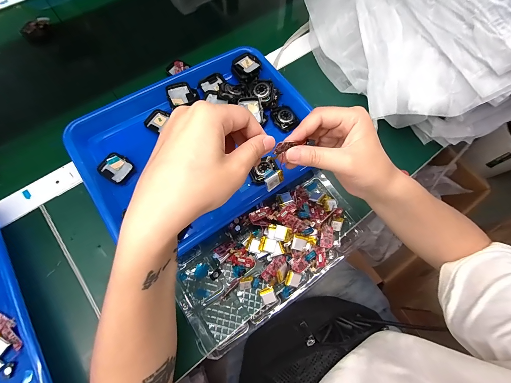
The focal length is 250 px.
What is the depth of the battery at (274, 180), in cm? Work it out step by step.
Edges: (265, 184), (282, 171)
Physical span ≈ 2.2 cm
Span in the image = √((282 − 265)² + (184 − 171)²) = 21 px
Depth = focal length × physical span ÷ span in the image = 250 × 2.2 ÷ 21 = 26.2 cm
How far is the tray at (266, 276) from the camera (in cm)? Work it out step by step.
Edges: (187, 320), (344, 198)
Physical span ≈ 26.0 cm
Span in the image = √((344 − 187)² + (320 − 198)²) = 199 px
Depth = focal length × physical span ÷ span in the image = 250 × 26.0 ÷ 199 = 32.7 cm
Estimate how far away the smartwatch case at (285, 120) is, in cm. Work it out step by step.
Edges: (275, 106), (293, 129)
Physical span ≈ 4.5 cm
Span in the image = √((293 − 275)² + (129 − 106)²) = 29 px
Depth = focal length × physical span ÷ span in the image = 250 × 4.5 ÷ 29 = 38.8 cm
